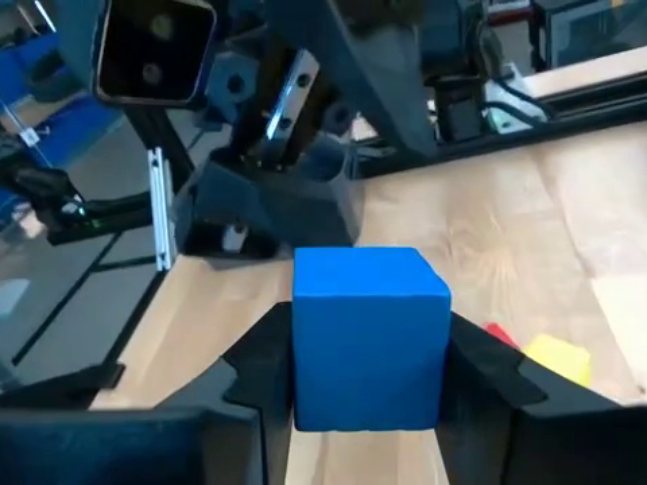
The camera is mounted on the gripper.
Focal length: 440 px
Taking depth into account, what's the distance between the surface at <216, 299> and the surface at <450, 363>, in centimeters? Just the number. -> 39.3
The surface at <216, 299> and the surface at <320, 24>: which of them is farther from the lens? -> surface at <216, 299>
which is deeper the surface at <43, 363> or the surface at <92, 186> -> surface at <92, 186>
Compare the depth of the surface at <450, 363> and the surface at <434, 257>. Which is farther? -> surface at <434, 257>
Report the depth value at the surface at <449, 367>. [centimeters] Just the number. -> 8.3
